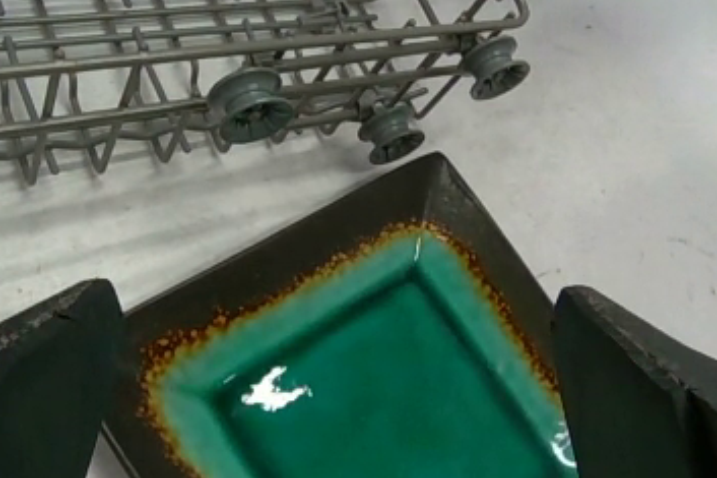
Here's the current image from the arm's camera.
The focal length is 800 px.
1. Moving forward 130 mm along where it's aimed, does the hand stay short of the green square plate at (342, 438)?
No
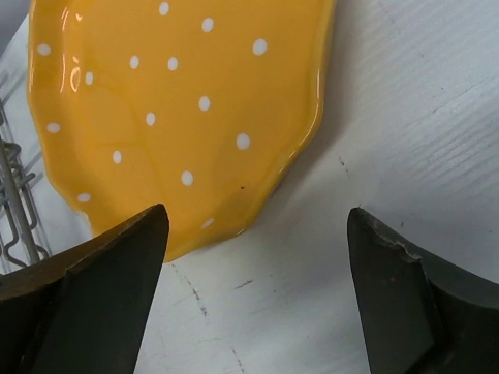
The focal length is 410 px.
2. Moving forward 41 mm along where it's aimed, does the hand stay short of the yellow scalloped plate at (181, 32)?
Yes
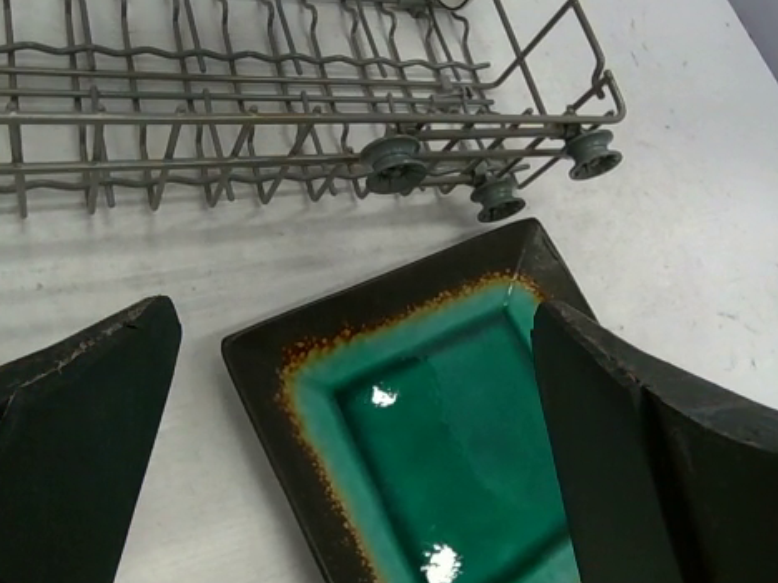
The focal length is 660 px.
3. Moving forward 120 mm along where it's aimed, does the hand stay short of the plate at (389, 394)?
No
